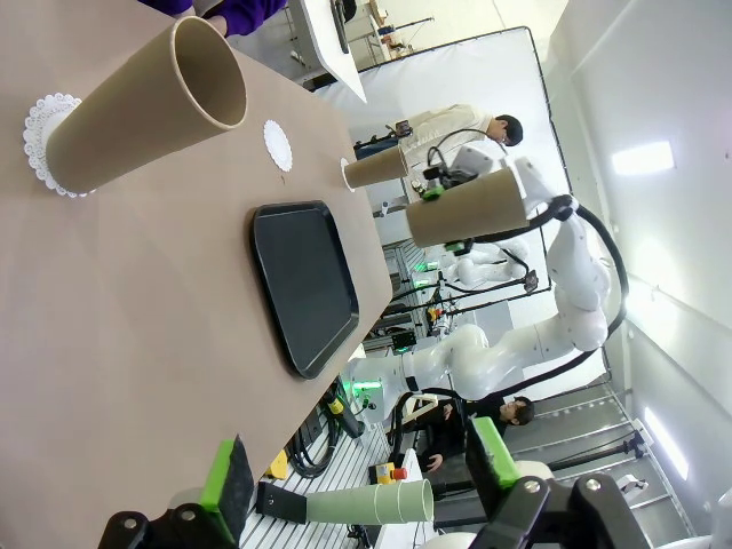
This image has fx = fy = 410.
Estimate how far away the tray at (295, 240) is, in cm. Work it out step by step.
True size ≈ 27.4 cm
Edge pixels: (284, 204), (329, 357)
Apparent size = √((329 - 284)² + (357 - 204)²) = 159 px
Depth = focal length × true size / apparent size = 410 × 27.4 / 159 = 70.7 cm
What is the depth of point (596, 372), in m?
3.02
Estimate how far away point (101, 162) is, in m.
0.24
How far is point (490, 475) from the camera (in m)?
0.10
